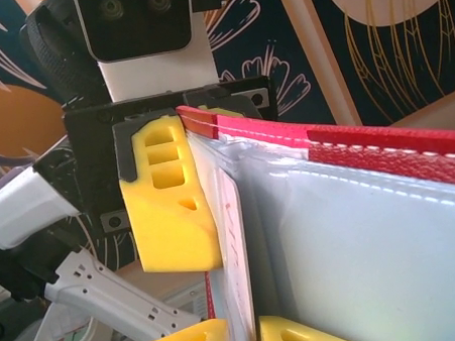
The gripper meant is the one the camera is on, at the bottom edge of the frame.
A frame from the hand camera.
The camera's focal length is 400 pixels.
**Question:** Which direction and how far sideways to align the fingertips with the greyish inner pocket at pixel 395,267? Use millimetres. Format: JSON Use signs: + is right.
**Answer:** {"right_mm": 24}

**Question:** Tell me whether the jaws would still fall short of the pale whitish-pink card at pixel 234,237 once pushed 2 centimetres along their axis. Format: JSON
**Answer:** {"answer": false}

